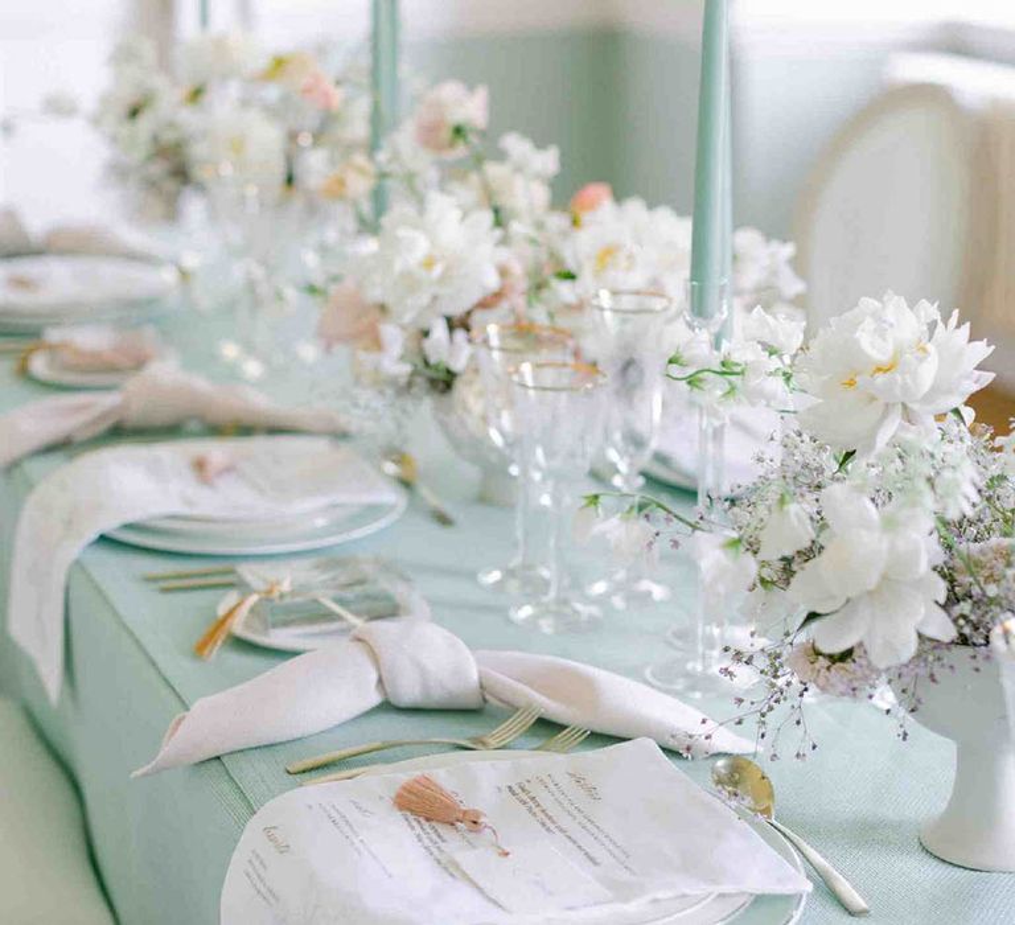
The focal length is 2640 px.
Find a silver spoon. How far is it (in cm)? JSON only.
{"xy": [764, 806], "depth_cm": 163.3}
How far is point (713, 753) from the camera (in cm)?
173.0
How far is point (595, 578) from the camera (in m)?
2.093
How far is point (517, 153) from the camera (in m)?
2.362
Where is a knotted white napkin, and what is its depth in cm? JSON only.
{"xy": [427, 683], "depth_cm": 178.2}
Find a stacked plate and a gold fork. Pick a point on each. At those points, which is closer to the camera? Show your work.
Stacked plate: at (288, 489), depth ≈ 222.6 cm
Gold fork: at (549, 744), depth ≈ 172.7 cm
Comparison: 172.7 < 222.6
Answer: gold fork
